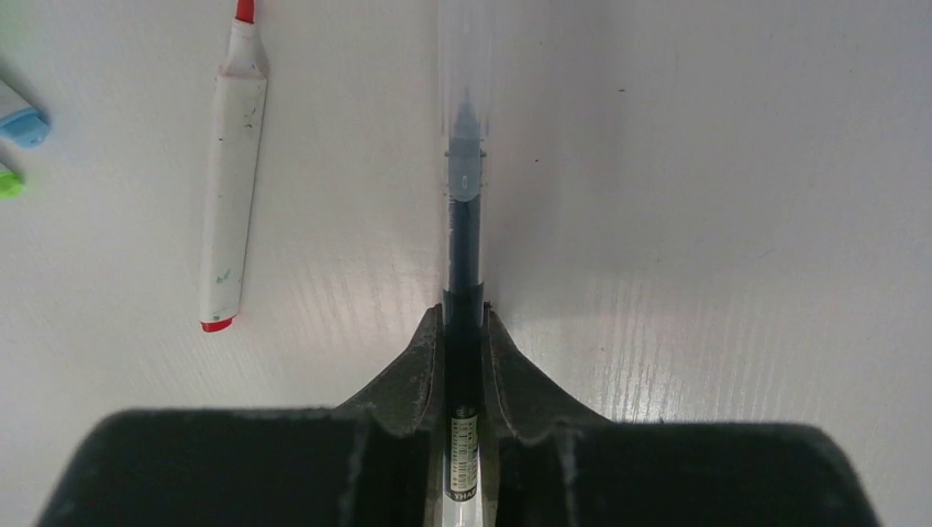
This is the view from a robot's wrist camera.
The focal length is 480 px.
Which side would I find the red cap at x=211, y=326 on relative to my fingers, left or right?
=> left
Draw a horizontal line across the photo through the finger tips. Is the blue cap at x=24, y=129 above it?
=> yes
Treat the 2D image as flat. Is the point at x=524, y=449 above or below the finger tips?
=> below
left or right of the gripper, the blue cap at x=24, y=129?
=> left
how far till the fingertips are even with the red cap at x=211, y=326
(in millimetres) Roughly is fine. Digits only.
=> 6
